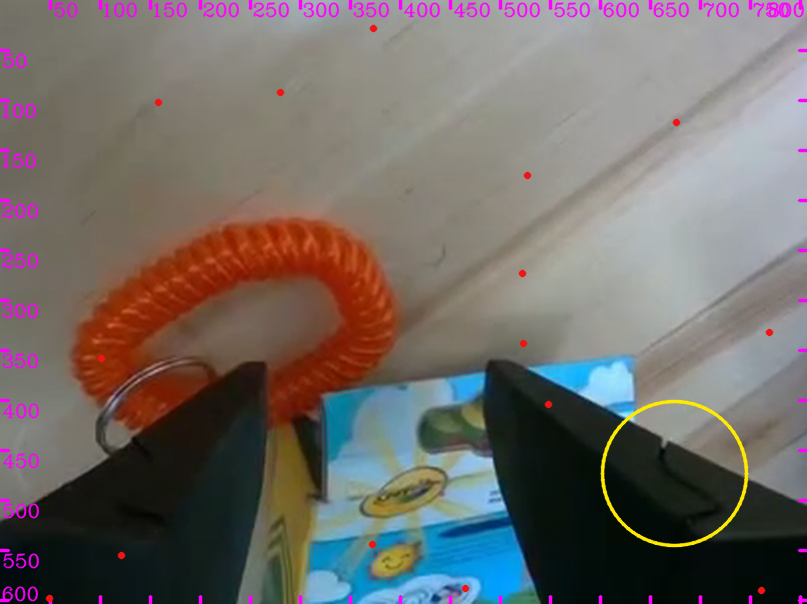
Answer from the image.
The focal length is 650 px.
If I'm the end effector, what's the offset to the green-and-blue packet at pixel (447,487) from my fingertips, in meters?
0.015 m right, 0.029 m down and 0.010 m forward.
